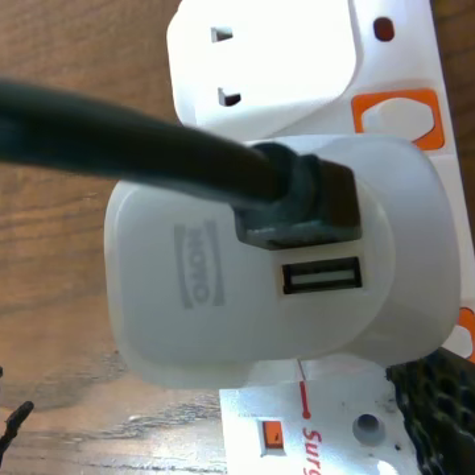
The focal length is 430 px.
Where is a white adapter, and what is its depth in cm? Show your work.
Location: (230, 309)
Edge pixels: (109, 289), (454, 232)
Apparent size = sqrt((454 - 109)**2 + (289 - 232)**2) = 350 px
Real size ~ 6.4 cm
Depth = focal length * real size / apparent size = 430 * 6.4 / 350 = 7.9 cm
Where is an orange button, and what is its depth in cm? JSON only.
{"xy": [374, 98], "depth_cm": 10.5}
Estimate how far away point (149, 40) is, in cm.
15.3
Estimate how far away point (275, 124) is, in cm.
11.0
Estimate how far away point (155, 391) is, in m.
0.145
